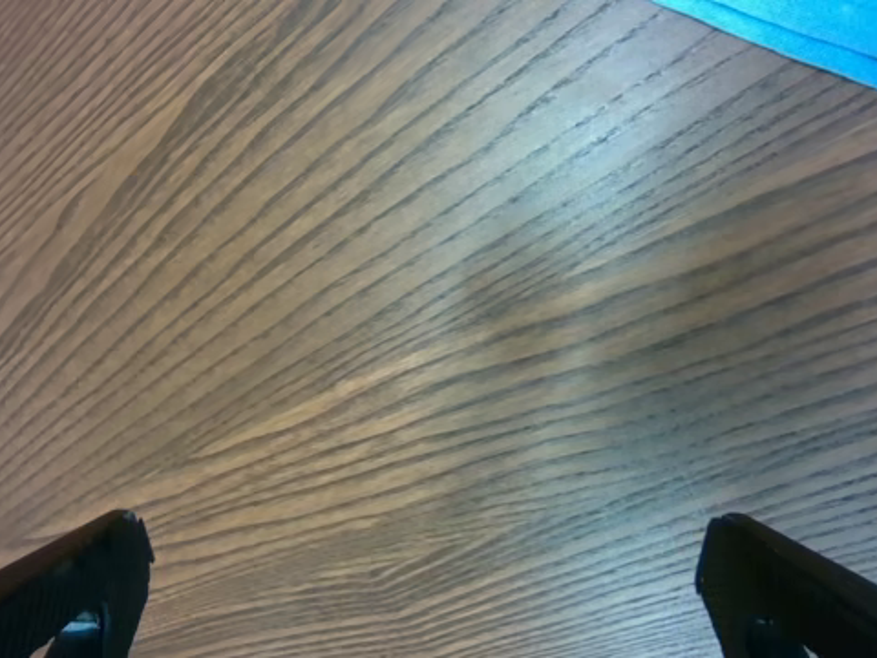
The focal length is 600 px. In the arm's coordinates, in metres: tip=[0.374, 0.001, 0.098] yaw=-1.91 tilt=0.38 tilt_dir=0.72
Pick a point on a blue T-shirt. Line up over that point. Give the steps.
Blue T-shirt: at (868, 28)
Where the gripper would land: (534, 357)
Gap right in the image ~ 0.077 m
Gap up in the image ~ 0.093 m
Image right, in the arm's axes = (cos(yaw), sin(yaw)) = (cos(-1.91), sin(-1.91)) = (-0.333, -0.943)
Image up, in the arm's axes = (-sin(yaw), cos(yaw)) = (0.943, -0.333)
Move = gap right * image right + gap up * image up = 0.077 * (-0.333, -0.943) + 0.093 * (0.943, -0.333) = (0.062, -0.104) m
Target = tip + move = (0.374, 0.001) + (0.062, -0.104) = (0.436, -0.103) m
Length of the move = sqrt(0.062**2 + (-0.104)**2) = 0.121 m
Lined up before moving (within 0.02 m)? 0.121 >= 0.02, so no
